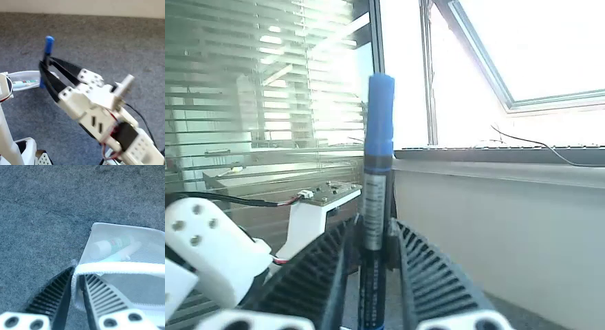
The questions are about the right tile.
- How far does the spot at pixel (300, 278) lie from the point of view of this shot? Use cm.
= 9.0
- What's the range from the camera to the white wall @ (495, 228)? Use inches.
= 22.8
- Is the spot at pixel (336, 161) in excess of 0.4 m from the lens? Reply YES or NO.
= YES.
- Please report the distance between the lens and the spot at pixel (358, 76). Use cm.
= 79.0
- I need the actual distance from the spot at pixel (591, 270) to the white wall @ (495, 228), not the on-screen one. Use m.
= 0.162
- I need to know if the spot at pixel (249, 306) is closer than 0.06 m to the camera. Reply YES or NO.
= NO.
